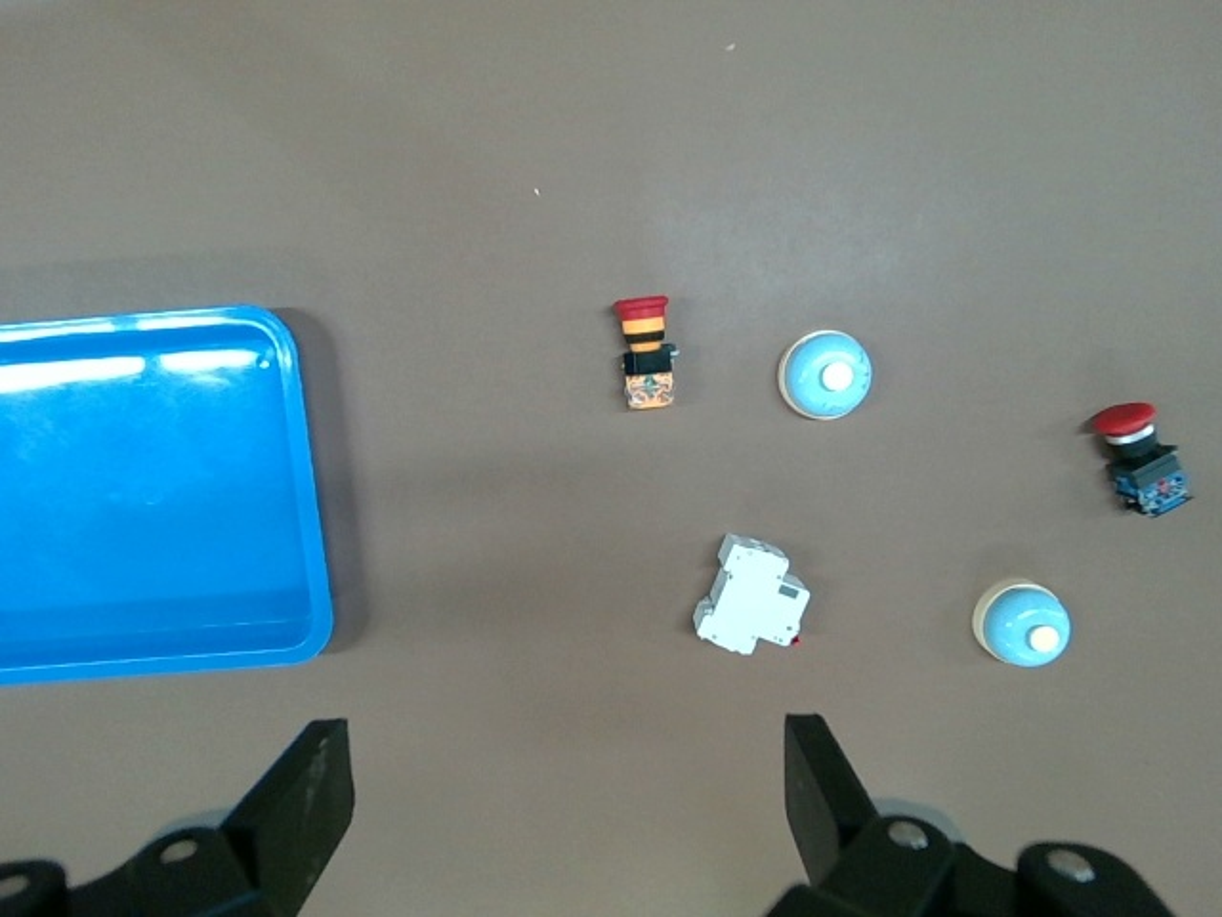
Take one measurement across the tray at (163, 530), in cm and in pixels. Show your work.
Actual span ≈ 26.2 cm
Edge pixels: (142, 316), (168, 671)
Span in pixels = sqrt((168 - 142)^2 + (671 - 316)^2) = 356 px
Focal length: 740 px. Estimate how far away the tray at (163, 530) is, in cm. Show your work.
Distance = focal length * actual span / span in pixels = 740 * 26.2 / 356 = 54.5 cm
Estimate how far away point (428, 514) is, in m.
0.563
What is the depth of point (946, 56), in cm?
50.9
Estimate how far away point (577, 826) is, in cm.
60.1
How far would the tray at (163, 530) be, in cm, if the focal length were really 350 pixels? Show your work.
Distance = focal length * actual span / span in pixels = 350 * 26.2 / 356 = 25.8 cm
